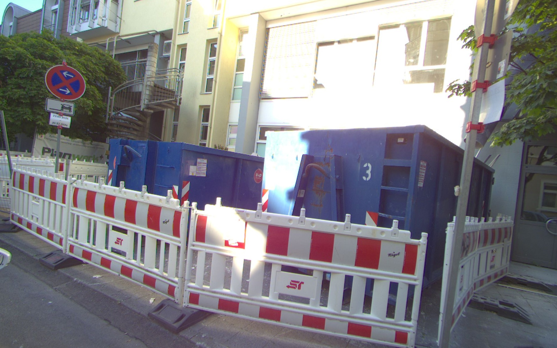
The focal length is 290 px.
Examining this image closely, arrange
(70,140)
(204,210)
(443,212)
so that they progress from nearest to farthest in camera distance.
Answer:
(443,212) → (204,210) → (70,140)

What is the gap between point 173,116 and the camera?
45.5 ft

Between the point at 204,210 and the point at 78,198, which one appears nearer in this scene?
the point at 78,198

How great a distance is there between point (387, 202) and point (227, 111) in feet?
35.4

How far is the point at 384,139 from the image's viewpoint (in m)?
12.2

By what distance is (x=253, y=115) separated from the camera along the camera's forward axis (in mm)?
12039

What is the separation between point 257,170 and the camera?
19.8ft

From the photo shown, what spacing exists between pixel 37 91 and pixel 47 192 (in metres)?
6.29

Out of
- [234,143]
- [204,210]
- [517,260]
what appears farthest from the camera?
[234,143]

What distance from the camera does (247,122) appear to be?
38.4ft

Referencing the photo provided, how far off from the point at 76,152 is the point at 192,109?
15.6 ft

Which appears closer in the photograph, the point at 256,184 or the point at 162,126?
the point at 256,184

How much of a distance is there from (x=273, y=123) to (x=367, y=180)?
8892mm

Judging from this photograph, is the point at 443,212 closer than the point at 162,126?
Yes

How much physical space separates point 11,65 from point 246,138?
8.04 meters

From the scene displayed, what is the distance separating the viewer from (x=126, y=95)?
41.1 feet

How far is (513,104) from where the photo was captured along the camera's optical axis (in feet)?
4.89

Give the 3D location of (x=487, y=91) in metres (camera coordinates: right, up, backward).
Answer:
(1.24, 0.52, -1.71)

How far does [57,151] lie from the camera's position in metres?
9.92

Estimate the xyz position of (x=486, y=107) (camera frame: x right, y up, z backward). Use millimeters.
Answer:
(1232, 429, -1710)

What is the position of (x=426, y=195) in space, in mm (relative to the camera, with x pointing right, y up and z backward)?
(1794, -159, -3503)

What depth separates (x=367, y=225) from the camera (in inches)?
132

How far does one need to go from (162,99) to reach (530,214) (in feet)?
39.9
